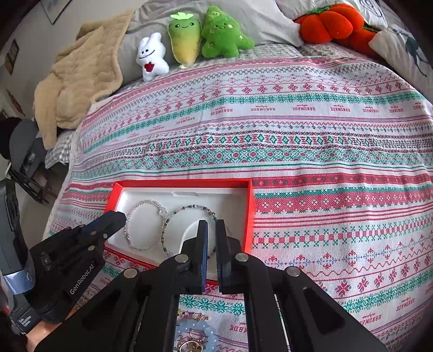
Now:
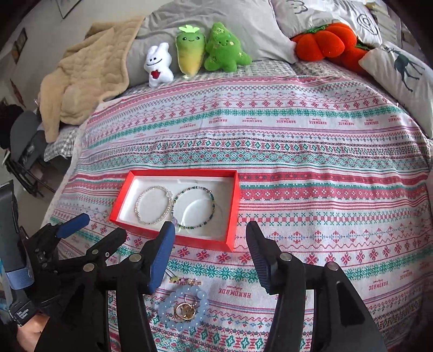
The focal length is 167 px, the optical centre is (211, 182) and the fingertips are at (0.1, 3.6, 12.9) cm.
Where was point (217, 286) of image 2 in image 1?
[228, 322]
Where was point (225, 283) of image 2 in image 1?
[237, 320]
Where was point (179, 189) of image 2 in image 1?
[175, 204]
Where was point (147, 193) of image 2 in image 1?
[138, 210]
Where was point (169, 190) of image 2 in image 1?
[162, 206]
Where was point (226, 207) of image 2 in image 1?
[237, 225]
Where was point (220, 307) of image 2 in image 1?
[232, 344]
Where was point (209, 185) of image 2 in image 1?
[212, 199]
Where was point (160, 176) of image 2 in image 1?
[152, 187]
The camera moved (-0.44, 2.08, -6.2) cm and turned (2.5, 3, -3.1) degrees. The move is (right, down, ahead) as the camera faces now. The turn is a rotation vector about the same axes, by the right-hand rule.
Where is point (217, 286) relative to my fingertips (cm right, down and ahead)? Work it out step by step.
Match in image 1: (228, 322)
Lens distortion: too large to triangulate
Depth by eye ≈ 18.5 cm
Right of the camera ≈ 0.7 cm
Down from the camera ≈ 13.4 cm
Offset = (right, down, depth) - fingertips = (0.7, 13.4, 18.5) - (0.1, 3.6, 12.9) = (0.6, 9.8, 5.6) cm
Between the fingers? no
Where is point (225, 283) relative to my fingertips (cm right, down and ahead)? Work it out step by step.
Match in image 1: (237, 320)
Lens distortion: too large to triangulate
Depth by eye ≈ 18.5 cm
Right of the camera ≈ 1.7 cm
Down from the camera ≈ 13.0 cm
Offset = (right, down, depth) - fingertips = (1.7, 13.0, 18.5) - (0.1, 3.6, 12.9) = (1.6, 9.4, 5.6) cm
Between the fingers? no
